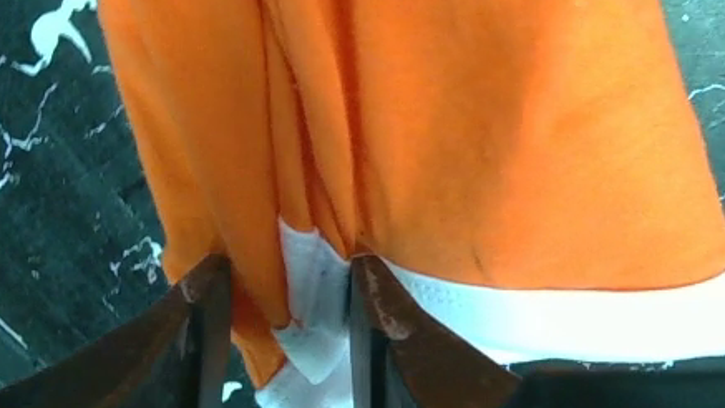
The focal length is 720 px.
If the orange cloth seen at <418, 29> is your reference, is the white-trimmed hem seen at <317, 335> up or down in this image? down
Relative to the orange cloth seen at <418, 29>, is the gripper positioned on the left or the right in this image? left
